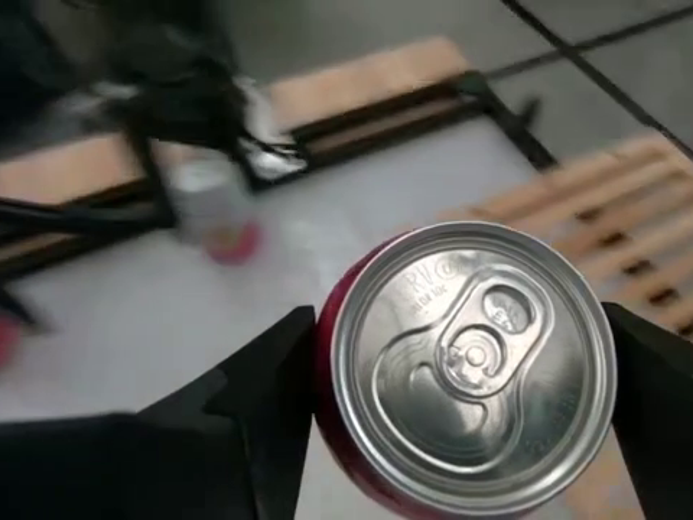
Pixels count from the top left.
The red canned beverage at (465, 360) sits 1.9 centimetres from the gripper's fingertips.
